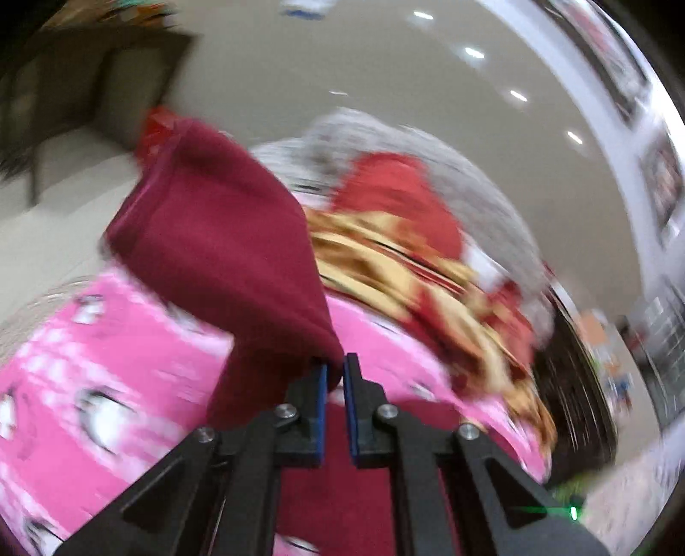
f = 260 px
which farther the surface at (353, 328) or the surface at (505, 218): The surface at (505, 218)
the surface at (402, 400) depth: 10.3 inches
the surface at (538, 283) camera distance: 34.5 inches
